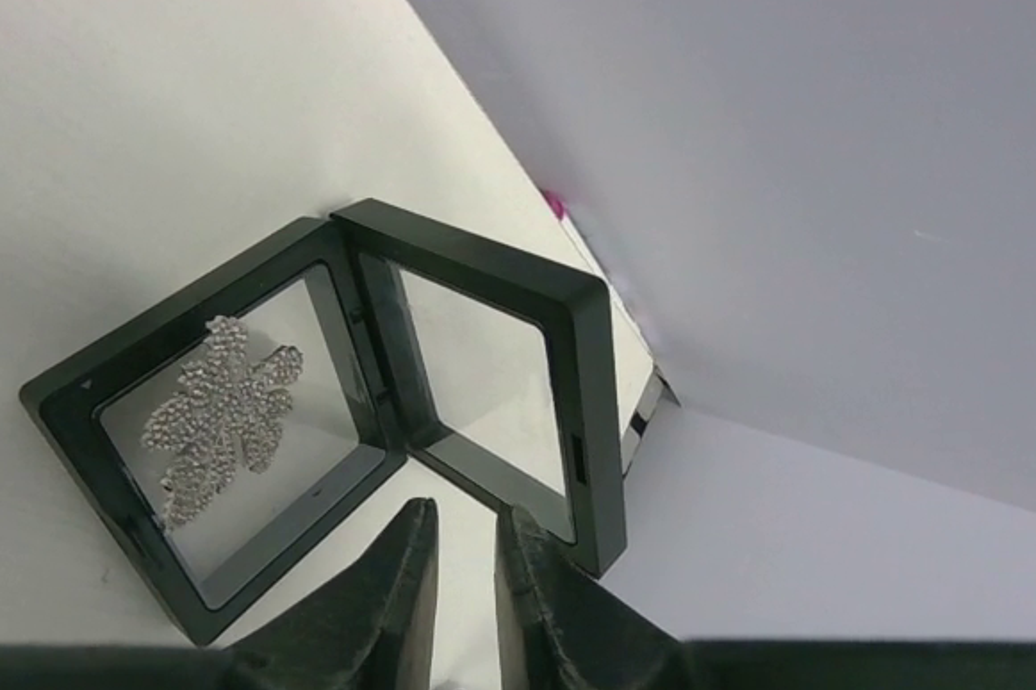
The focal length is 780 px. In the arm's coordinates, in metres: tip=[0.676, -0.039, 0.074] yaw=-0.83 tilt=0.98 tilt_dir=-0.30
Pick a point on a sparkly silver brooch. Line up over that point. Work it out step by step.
Sparkly silver brooch: pixel (214, 423)
Spot straight below the gripper: (293, 437)
Gap right in the picture ≈ -0.020 m
Gap up in the picture ≈ 0.012 m
Picture right, in the arm's axes = (cos(yaw), sin(yaw)) = (cos(-0.83), sin(-0.83)) = (0.675, -0.738)
Picture up, in the arm's axes = (-sin(yaw), cos(yaw)) = (0.738, 0.675)
Move = gap right × picture right + gap up × picture up = -0.020 × (0.675, -0.738) + 0.012 × (0.738, 0.675) = (-0.005, 0.023) m
Goal = tip + move = (0.676, -0.039) + (-0.005, 0.023) = (0.671, -0.016) m
Distance to move = √((-0.005)² + 0.023²) = 0.024 m
Lined up to begin with (within 0.02 m)? 0.024 ≥ 0.02, so no
